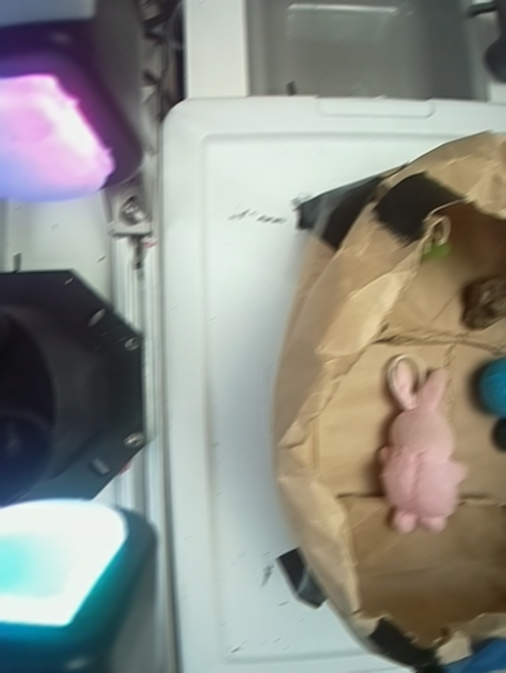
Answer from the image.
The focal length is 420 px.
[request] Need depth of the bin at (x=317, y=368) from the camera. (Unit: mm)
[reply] 157
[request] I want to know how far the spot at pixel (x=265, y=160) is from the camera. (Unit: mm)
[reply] 286
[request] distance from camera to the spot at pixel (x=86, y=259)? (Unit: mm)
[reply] 282
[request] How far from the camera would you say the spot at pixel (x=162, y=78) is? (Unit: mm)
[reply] 297
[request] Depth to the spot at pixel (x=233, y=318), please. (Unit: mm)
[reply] 281
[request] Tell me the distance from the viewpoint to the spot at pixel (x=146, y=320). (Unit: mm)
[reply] 280
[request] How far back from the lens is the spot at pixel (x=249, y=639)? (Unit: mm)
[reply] 276
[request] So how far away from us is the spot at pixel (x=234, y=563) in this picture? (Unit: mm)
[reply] 277
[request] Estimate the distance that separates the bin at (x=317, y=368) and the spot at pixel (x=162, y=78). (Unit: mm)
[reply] 259
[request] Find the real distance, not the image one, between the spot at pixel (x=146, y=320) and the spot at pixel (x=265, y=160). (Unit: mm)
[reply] 136
